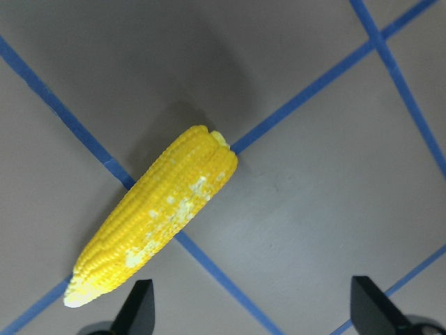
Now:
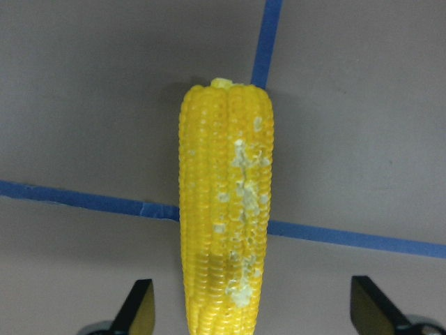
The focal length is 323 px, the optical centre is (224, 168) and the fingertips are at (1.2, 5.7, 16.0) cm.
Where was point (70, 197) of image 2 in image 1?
[69, 117]
